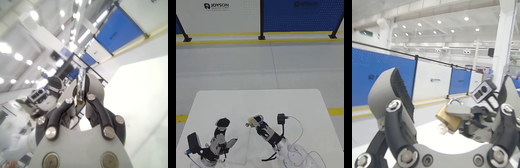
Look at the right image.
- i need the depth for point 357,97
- 206 centimetres.
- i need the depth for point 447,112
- 22 centimetres.
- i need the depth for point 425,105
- 291 centimetres.
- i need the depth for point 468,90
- 485 centimetres.
